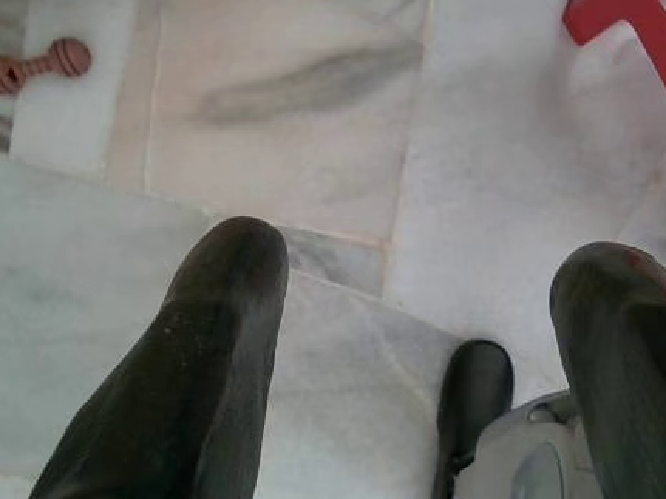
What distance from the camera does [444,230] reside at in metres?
0.650

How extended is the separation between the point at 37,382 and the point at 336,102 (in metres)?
0.437

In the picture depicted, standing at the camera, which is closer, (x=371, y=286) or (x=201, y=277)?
(x=201, y=277)

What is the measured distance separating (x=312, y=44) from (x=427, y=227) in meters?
0.238

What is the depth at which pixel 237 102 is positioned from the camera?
689mm

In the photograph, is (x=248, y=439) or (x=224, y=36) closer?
(x=248, y=439)

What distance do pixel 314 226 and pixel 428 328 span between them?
0.525ft

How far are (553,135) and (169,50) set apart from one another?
0.428 meters

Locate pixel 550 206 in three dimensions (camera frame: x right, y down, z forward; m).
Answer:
(0.229, -0.045, 0.643)

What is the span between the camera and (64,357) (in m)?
0.692

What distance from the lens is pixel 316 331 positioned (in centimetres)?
65.9

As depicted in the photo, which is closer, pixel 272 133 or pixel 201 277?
pixel 201 277

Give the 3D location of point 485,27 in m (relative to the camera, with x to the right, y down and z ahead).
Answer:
(0.166, -0.241, 0.664)

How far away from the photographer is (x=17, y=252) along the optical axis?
704mm

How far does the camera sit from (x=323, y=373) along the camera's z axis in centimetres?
65.6

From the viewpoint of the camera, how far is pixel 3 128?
2.333 ft

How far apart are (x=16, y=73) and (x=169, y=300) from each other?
0.726m

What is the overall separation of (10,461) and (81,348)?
0.451 feet

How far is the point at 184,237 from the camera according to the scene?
26.94 inches

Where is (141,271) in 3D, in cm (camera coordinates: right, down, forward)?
(-20.4, 2.3, 68.9)

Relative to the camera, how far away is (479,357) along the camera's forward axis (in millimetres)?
616
